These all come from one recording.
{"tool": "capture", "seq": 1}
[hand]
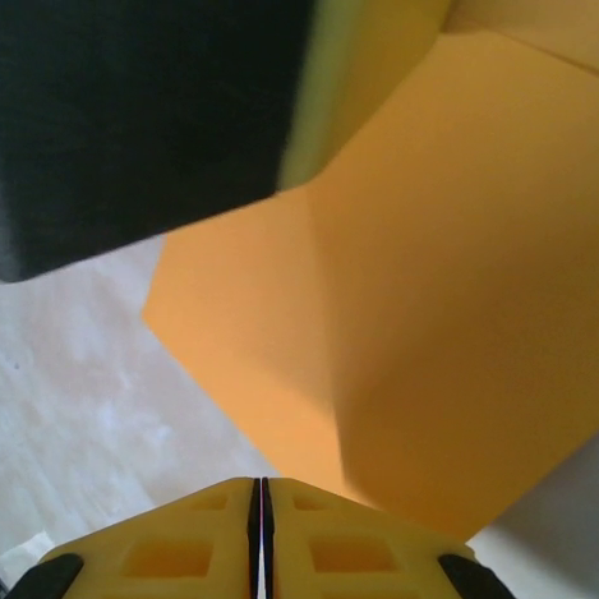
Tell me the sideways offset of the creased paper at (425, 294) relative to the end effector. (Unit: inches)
1.1 in to the right
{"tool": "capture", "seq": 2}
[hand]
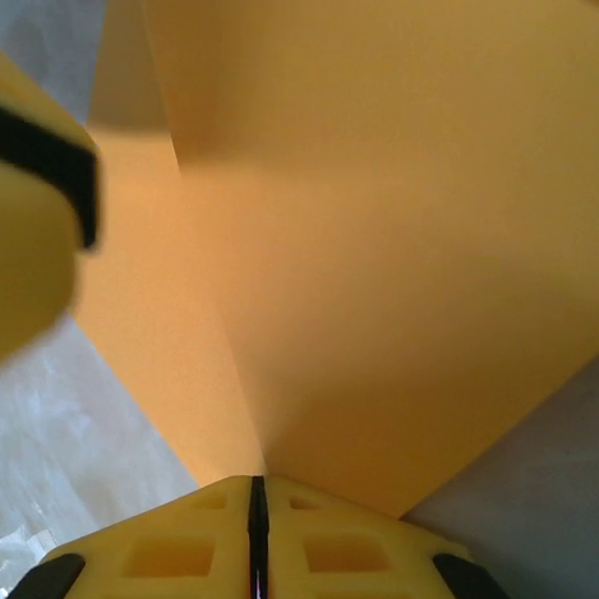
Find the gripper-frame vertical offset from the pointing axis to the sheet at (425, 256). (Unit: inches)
2.0 in up
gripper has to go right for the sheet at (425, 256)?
yes
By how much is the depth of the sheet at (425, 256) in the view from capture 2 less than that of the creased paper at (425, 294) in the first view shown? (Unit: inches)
1.0 in
